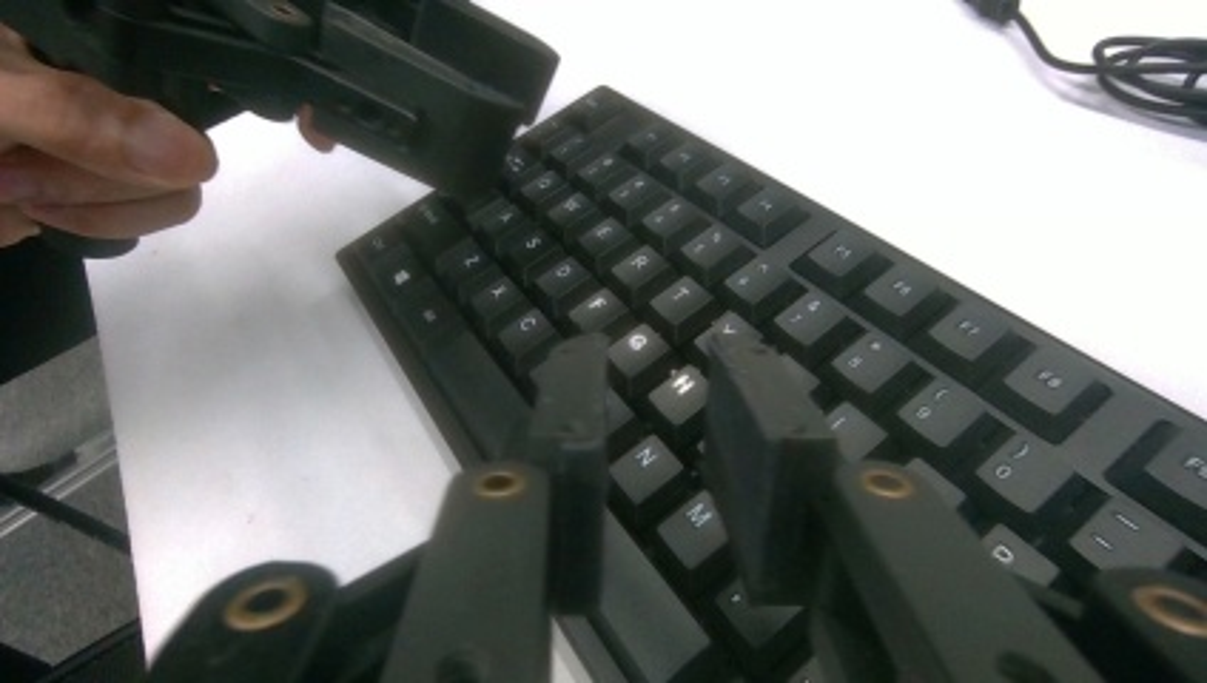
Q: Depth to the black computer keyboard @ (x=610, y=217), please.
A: 20.7cm.
